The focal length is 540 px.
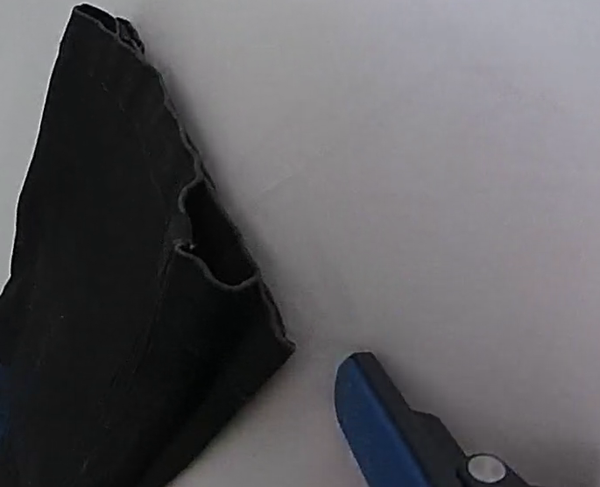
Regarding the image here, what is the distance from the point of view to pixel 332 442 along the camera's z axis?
12.2 cm

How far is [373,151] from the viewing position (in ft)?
0.426

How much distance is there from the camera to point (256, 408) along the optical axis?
140mm

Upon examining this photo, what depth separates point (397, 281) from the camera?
0.393 ft

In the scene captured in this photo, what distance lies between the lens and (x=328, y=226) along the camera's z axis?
0.448ft

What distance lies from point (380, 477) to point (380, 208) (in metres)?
0.061

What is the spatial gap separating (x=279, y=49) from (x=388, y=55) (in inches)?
1.65

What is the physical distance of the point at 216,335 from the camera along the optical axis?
5.43 inches

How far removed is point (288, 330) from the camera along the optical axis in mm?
139

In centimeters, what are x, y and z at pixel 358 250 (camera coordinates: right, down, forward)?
(1.4, 0.2, 12.9)

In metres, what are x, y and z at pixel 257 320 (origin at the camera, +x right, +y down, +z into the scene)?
(-0.010, 0.020, 0.137)

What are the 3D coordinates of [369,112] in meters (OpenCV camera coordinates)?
(0.018, -0.032, 0.132)

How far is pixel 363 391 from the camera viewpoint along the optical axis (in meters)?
0.104

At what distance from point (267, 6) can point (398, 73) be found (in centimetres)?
6.1

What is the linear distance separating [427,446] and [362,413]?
0.020 metres

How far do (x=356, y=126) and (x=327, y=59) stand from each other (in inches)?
0.94

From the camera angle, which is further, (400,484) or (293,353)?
(293,353)

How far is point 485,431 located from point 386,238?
4.9 centimetres

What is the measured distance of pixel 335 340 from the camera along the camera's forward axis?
128mm
